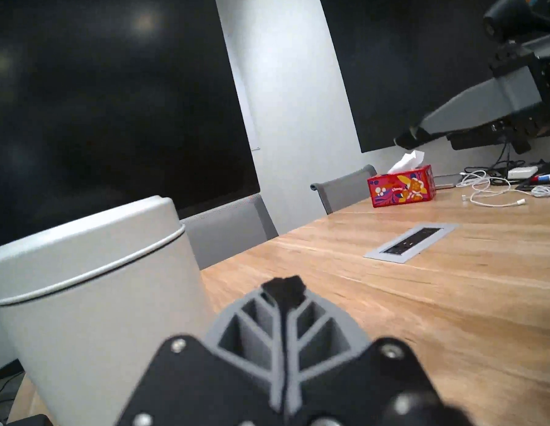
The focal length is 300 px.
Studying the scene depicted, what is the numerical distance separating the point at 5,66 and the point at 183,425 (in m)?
0.46

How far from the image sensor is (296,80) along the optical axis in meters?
2.25

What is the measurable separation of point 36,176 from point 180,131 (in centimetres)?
20.2

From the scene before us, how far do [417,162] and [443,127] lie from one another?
1019mm

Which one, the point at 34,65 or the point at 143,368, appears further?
the point at 34,65

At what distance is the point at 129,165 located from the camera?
1.334 ft

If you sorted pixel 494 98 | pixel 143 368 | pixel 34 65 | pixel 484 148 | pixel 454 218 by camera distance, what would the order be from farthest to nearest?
1. pixel 484 148
2. pixel 454 218
3. pixel 34 65
4. pixel 143 368
5. pixel 494 98

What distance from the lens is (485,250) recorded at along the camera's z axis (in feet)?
1.78

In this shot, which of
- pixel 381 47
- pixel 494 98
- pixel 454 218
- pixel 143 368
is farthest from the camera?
pixel 381 47

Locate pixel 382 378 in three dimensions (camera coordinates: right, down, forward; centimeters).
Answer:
(2.4, 3.7, 6.3)

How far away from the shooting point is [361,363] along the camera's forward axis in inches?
2.71

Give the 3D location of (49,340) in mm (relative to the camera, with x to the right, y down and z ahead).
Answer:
(-141, 80, 167)

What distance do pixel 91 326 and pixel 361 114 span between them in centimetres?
172.2

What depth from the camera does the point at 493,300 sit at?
15.29 inches

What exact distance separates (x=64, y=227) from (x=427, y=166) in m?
1.15

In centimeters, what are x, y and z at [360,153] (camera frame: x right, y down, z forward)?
(56.5, -39.2, 192.2)

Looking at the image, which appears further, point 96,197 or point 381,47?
point 381,47

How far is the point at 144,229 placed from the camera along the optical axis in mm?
196

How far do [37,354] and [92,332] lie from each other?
4.5 cm

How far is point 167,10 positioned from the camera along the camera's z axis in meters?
0.41

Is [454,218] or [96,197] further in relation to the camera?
[454,218]

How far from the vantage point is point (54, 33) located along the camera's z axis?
33.2 centimetres

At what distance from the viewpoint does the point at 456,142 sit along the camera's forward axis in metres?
1.24
